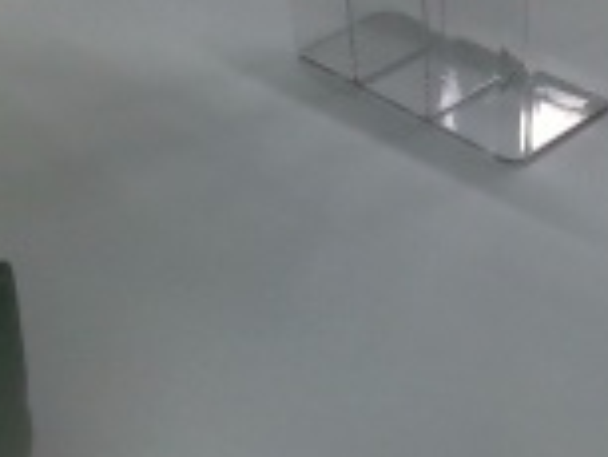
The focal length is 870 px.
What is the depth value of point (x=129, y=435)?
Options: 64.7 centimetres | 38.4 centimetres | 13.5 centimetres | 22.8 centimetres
22.8 centimetres
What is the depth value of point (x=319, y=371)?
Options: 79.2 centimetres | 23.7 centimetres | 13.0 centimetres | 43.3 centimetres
23.7 centimetres
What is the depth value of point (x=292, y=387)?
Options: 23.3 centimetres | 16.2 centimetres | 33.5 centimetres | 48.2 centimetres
23.3 centimetres
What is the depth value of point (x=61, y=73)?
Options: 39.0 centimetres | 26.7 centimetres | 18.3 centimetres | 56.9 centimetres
39.0 centimetres
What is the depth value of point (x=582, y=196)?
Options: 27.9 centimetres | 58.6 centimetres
27.9 centimetres
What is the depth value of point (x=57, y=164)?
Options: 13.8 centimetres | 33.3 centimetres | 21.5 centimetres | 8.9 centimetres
33.3 centimetres
